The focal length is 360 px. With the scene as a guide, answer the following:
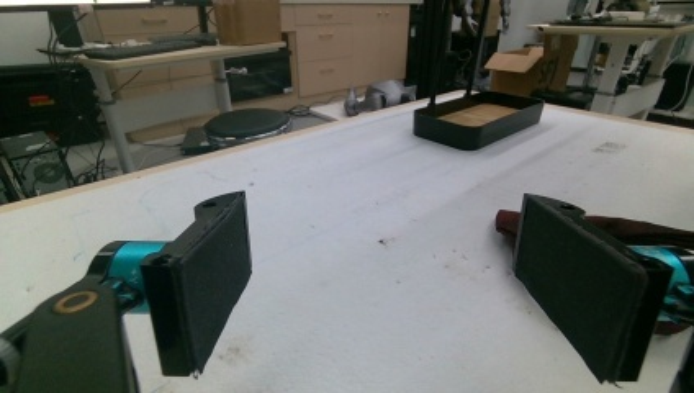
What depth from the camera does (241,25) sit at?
1.469 metres

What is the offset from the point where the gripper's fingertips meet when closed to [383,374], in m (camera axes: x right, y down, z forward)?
(0.008, 0.078, 0.056)

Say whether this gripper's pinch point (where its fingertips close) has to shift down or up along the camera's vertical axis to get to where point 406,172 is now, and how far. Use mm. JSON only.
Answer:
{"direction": "up", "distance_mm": 32}

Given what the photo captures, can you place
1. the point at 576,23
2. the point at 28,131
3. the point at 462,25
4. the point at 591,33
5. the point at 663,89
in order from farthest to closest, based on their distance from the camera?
the point at 462,25
the point at 663,89
the point at 28,131
the point at 576,23
the point at 591,33

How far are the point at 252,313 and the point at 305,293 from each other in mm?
32

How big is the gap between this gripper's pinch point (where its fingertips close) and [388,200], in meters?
0.206

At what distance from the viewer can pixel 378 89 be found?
2456 mm

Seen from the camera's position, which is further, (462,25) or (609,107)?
(462,25)

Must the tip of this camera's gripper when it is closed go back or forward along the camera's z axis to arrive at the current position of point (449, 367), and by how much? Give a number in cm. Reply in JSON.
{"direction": "forward", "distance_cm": 5.8}

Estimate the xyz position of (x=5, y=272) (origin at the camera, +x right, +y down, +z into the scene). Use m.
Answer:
(-0.228, 0.051, 0.236)

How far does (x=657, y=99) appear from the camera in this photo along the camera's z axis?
230.5cm

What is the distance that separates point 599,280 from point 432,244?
197mm

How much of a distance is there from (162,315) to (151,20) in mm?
2524

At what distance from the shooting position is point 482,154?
41.2cm

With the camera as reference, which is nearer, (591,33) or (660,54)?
(591,33)

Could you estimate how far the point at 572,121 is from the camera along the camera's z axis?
0.524 meters

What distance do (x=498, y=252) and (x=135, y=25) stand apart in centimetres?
244.5

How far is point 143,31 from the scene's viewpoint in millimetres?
2060

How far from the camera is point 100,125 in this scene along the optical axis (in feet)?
6.890

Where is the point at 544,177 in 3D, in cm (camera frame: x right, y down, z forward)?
(20.0, -1.9, 35.9)

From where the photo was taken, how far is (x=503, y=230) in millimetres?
260

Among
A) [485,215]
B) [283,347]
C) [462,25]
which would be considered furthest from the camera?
[462,25]

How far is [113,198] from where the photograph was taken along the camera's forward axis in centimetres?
32.3

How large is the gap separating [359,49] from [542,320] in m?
3.118

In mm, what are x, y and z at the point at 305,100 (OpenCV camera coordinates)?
(-345, -786, 2922)

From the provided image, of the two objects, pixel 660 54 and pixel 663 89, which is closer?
pixel 660 54

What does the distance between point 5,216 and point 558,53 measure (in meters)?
2.514
